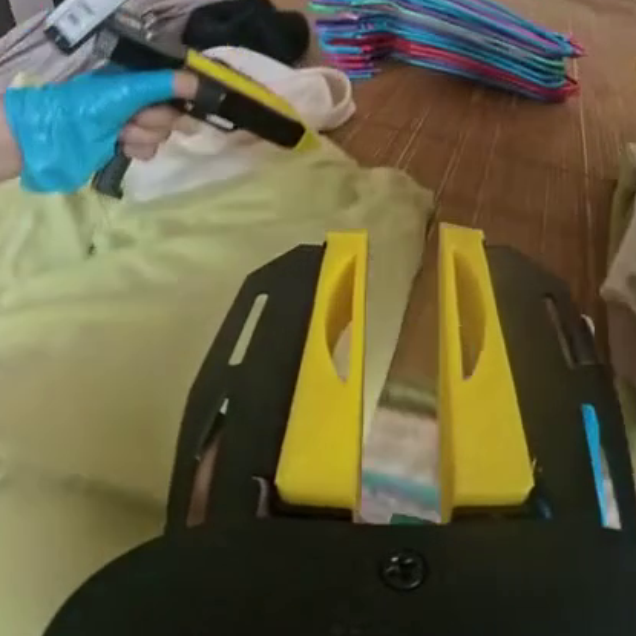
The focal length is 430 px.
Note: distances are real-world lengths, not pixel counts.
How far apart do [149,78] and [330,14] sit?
0.341 m

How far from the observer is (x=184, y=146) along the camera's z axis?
1.354 ft

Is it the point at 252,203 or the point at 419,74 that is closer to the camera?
the point at 252,203

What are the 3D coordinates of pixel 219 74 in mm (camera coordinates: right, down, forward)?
(-73, -160, 259)

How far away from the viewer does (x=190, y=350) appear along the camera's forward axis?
25.4cm

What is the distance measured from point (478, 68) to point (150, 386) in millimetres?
528

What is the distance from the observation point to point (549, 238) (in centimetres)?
32.8

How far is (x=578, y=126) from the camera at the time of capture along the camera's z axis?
425 millimetres

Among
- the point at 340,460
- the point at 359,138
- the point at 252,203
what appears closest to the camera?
the point at 340,460

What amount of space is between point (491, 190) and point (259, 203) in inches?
8.46

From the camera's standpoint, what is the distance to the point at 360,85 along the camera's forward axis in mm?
514

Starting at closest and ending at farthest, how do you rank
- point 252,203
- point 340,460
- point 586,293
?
1. point 340,460
2. point 586,293
3. point 252,203

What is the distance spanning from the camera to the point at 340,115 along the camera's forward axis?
1.413 feet

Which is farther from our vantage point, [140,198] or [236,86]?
[140,198]

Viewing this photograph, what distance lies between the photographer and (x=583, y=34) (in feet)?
2.055

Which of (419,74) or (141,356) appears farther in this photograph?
(419,74)

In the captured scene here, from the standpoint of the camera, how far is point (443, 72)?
52.5cm

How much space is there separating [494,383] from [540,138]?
1.507ft

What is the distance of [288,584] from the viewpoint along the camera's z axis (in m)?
0.051

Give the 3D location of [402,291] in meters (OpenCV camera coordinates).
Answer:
(0.059, -0.018, 0.301)

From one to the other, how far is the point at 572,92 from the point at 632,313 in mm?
385

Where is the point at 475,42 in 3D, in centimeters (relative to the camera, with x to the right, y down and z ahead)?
(18.3, -33.1, 42.1)

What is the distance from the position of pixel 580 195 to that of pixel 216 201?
346mm
